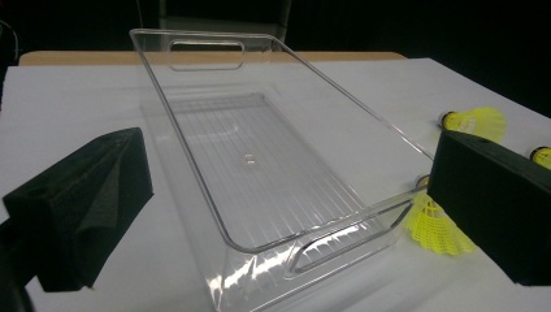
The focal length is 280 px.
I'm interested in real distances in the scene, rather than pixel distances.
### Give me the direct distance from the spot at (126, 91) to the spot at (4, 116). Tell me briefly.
Estimated: 0.109 m.

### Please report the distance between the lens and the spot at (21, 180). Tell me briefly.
About 0.206 m.

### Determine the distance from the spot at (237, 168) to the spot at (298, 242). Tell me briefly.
Close to 0.147 m.

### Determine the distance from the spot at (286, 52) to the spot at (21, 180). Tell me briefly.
It comes to 0.261 m.

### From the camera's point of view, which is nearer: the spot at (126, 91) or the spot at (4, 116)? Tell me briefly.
That's the spot at (4, 116).

